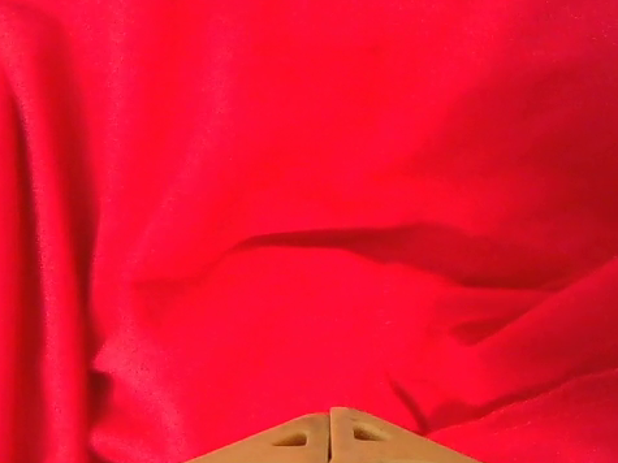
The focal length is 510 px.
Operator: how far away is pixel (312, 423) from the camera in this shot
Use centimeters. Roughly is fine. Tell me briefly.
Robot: The camera sees pixel (312, 423) at a depth of 8 cm.
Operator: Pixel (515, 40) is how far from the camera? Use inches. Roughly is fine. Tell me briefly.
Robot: Pixel (515, 40) sits 5 in from the camera.
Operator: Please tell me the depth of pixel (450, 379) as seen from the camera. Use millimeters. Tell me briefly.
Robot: In this image, the depth of pixel (450, 379) is roughly 134 mm.
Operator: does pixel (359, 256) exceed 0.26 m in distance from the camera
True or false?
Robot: False
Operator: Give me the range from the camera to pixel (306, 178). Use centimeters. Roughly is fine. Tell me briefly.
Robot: In camera coordinates, pixel (306, 178) has a depth of 16 cm.
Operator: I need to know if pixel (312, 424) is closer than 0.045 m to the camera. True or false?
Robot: False
